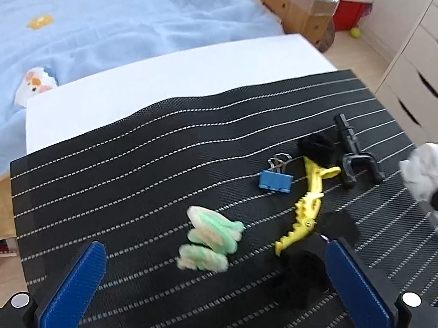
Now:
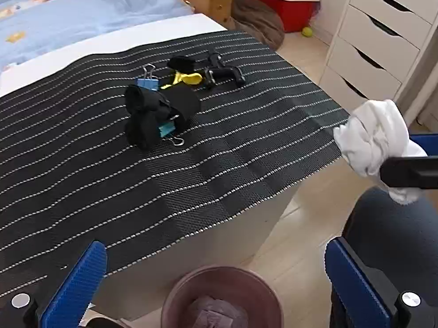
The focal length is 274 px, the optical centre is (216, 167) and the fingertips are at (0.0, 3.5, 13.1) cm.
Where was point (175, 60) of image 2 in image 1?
[311, 143]
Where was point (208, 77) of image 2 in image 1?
[347, 171]
